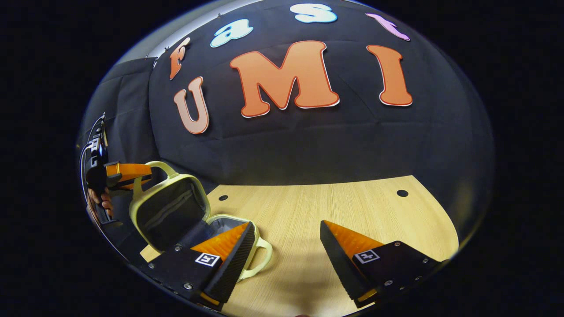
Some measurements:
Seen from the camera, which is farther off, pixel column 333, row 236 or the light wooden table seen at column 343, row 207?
The light wooden table seen at column 343, row 207
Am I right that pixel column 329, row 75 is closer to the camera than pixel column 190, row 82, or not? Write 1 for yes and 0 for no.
1
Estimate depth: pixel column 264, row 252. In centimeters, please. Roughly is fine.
Approx. 33cm
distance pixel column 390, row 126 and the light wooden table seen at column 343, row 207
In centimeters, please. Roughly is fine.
Approx. 38cm
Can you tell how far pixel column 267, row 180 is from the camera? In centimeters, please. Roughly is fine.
Approx. 66cm
